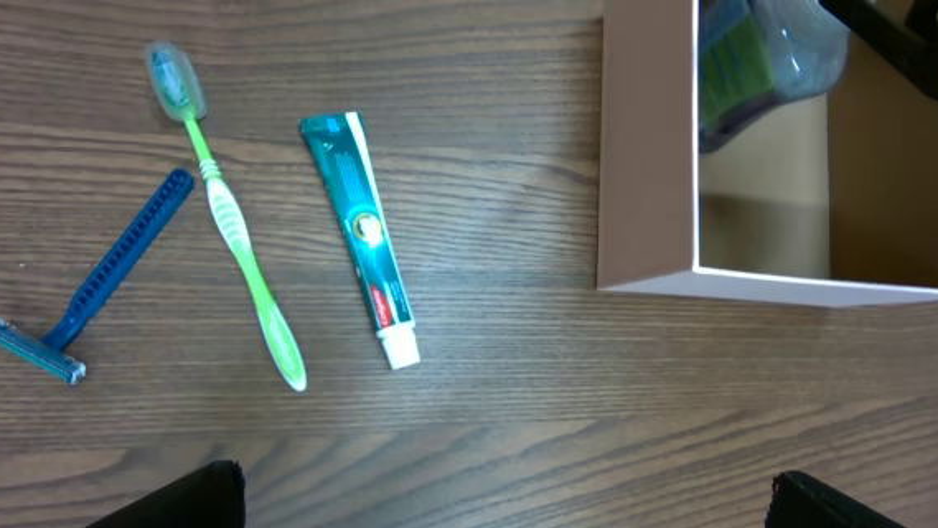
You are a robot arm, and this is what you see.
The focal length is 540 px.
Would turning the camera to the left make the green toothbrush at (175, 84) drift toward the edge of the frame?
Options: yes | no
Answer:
no
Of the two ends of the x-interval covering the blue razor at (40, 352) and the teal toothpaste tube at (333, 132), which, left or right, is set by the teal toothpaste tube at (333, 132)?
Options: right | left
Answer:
right
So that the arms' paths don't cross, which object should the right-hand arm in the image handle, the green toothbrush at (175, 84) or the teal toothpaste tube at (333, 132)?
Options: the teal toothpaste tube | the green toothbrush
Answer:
the teal toothpaste tube
